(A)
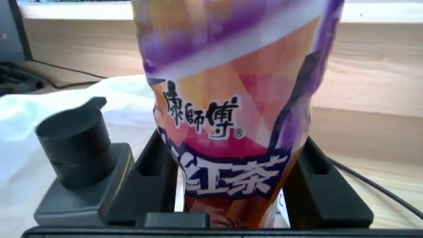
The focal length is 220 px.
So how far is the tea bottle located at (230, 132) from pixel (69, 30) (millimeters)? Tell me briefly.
roughly 492 mm
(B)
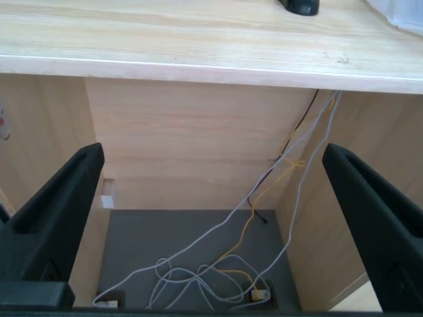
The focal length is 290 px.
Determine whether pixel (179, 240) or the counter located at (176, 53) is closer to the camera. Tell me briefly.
The counter located at (176, 53).
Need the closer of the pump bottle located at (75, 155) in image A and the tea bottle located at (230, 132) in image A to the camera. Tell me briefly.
It's the tea bottle.
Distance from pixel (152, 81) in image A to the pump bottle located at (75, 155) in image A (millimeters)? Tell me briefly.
It's about 70 mm.
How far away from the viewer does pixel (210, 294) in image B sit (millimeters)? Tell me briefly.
1062 mm.
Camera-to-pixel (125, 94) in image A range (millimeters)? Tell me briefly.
197 mm from the camera.
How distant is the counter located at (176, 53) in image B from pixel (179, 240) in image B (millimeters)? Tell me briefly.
Straight line: 996 mm.
